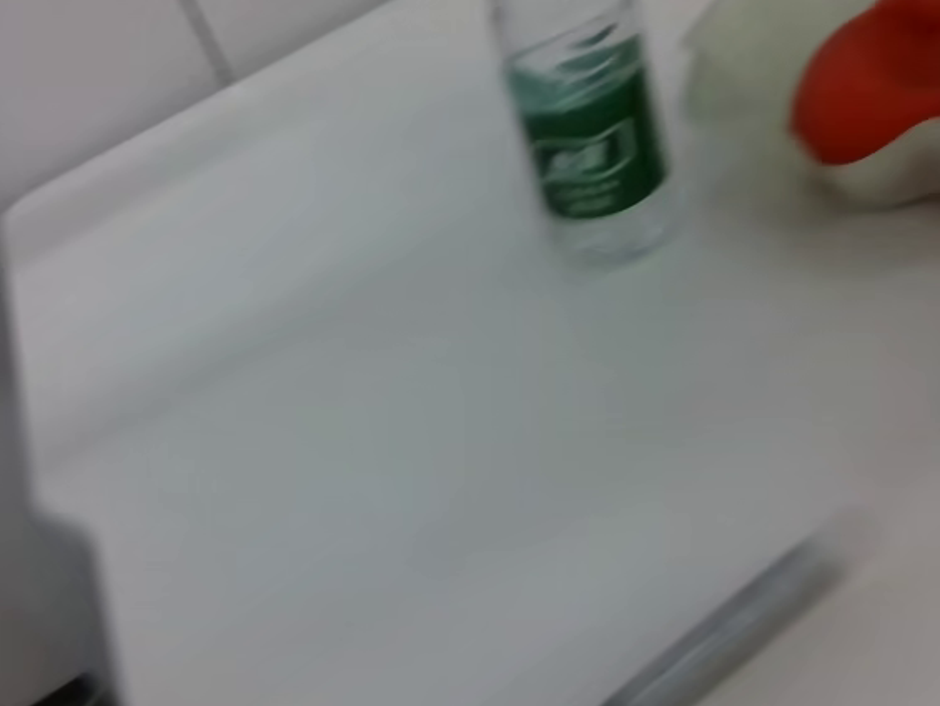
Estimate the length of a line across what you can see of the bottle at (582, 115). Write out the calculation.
True size ≈ 5.7 cm
Opposite edges: (522, 126), (655, 102)
Size in the image = √((655 - 522)² + (126 - 102)²) = 135 px
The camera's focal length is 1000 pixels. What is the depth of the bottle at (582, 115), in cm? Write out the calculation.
Distance = focal length × true size / size in the image = 1000 × 5.7 / 135 = 42.2 cm
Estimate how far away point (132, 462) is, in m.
0.479
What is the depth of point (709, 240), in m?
0.453
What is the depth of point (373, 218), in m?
0.578
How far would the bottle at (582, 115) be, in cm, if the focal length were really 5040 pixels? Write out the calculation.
Distance = focal length × true size / size in the image = 5040 × 5.7 / 135 = 212.8 cm
